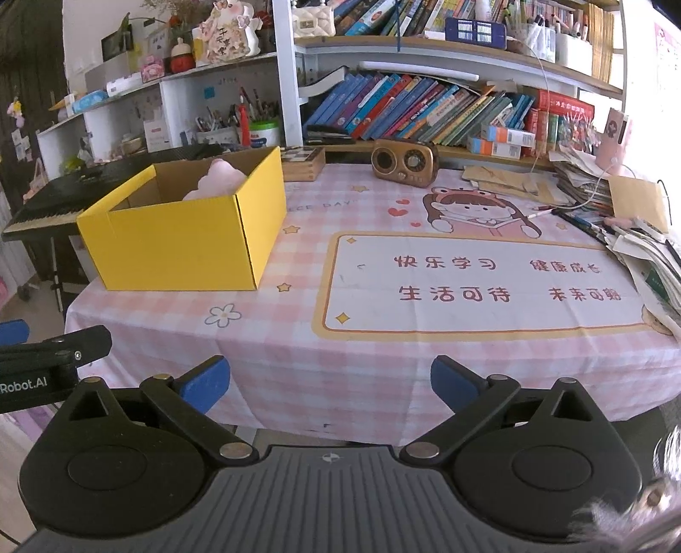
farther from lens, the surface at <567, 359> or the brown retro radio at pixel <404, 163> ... the brown retro radio at pixel <404, 163>
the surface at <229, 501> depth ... 42 mm
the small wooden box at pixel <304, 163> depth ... 625 mm
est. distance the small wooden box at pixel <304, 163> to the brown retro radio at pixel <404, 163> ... 203 mm
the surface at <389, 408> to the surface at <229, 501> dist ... 307 mm
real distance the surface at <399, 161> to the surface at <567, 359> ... 478 mm
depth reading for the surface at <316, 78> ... 856 mm
